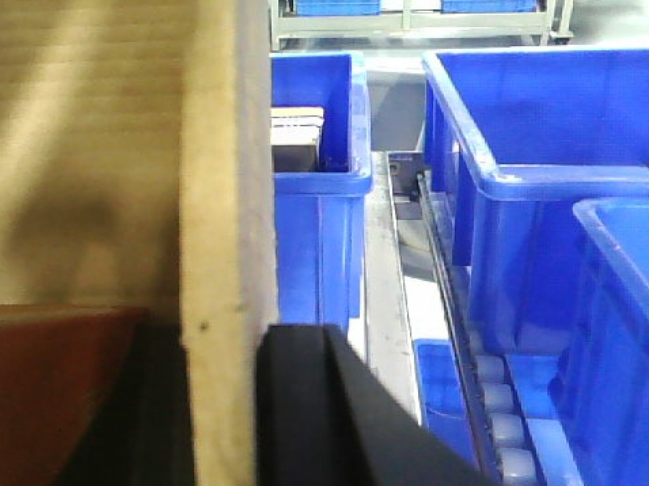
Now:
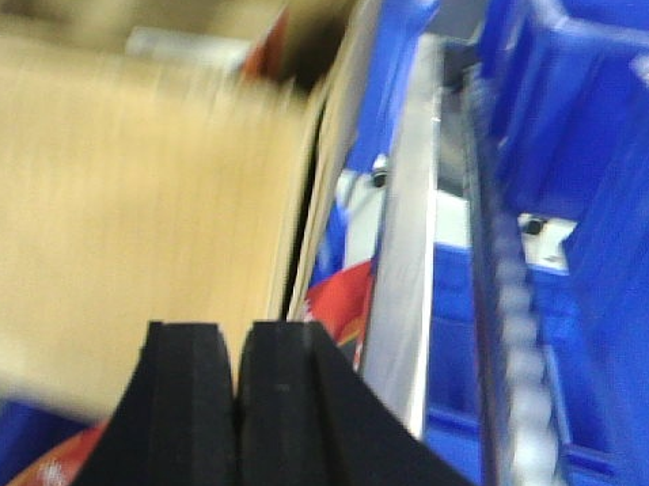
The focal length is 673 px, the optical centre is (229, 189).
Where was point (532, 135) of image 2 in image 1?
[496, 276]
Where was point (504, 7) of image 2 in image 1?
[440, 121]
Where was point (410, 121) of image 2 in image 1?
[376, 260]
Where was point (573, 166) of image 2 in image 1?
[543, 300]
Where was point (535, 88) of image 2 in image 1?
[487, 232]
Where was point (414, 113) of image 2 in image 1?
[379, 249]
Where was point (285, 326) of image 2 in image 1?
on the gripper
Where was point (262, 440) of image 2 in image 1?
on the gripper
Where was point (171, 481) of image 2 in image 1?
on the gripper
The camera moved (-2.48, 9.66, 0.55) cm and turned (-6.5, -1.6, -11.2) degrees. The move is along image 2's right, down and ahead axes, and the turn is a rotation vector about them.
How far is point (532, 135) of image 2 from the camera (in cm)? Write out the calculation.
Match in image 1: (496, 276)
Lens distortion: small
With the camera's turn undone = (496, 276) rotated by (6.5, 1.6, 11.2) degrees = (500, 252)
Shift in y = 252 - 135 = 117 px
Pixels from centre = 252 - 189 = 63 px
Depth = (focal length * move down - pixels from centre * move ahead) / shift = (673 * 9.66 - 63 * 0.55) / 117 = (6501.18 - 34.65) / 117 = 6466.53 / 117 = 55.3 cm
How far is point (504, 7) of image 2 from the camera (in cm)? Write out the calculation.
Match in image 1: (440, 121)
Lens distortion: small
With the camera's turn undone = (440, 121) rotated by (6.5, 1.6, 11.2) degrees = (481, 88)
Shift in y = 88 - 7 = 81 px
Pixels from centre = 88 - 189 = -101 px
Depth = (focal length * move down - pixels from centre * move ahead) / shift = (673 * 9.66 - (-101) * 0.55) / 81 = (6501.18 - (-55.55)) / 81 = 6556.73 / 81 = 80.9 cm
